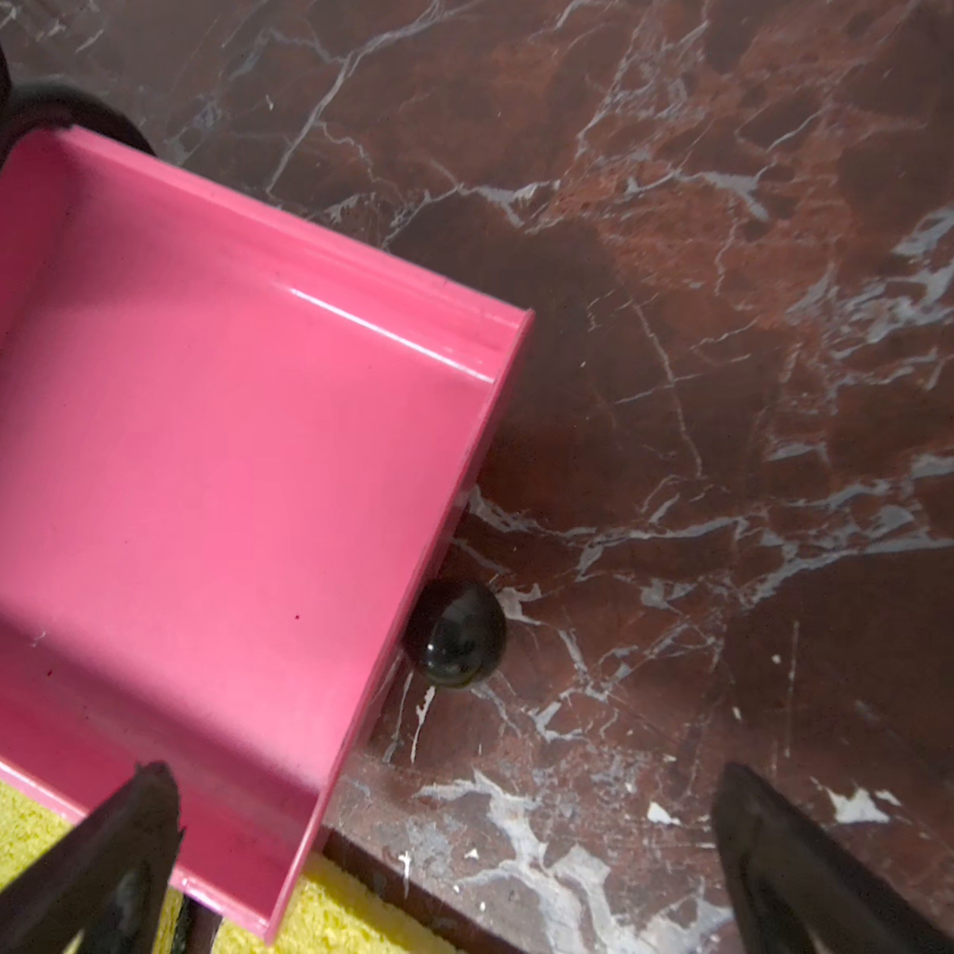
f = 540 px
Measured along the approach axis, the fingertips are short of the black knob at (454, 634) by five centimetres.
